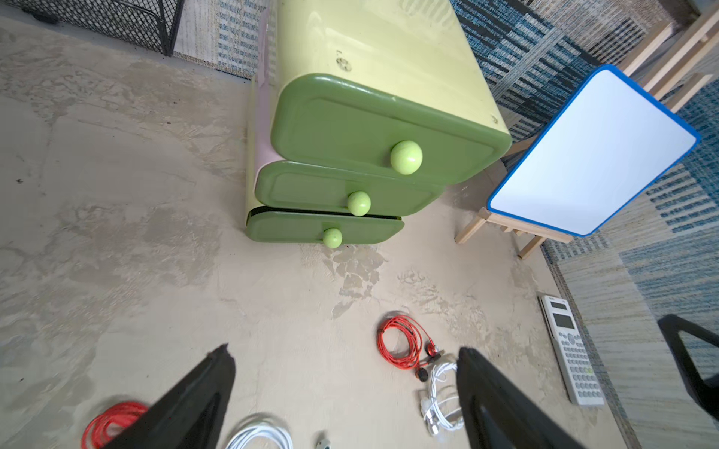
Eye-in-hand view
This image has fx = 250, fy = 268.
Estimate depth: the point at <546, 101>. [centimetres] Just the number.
56.3

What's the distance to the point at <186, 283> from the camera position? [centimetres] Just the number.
25.8

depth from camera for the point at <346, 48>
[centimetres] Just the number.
14.9

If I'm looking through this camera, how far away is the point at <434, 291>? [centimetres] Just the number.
39.1

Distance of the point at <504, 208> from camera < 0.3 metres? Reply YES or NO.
NO

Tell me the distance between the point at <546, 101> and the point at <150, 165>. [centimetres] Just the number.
75.3

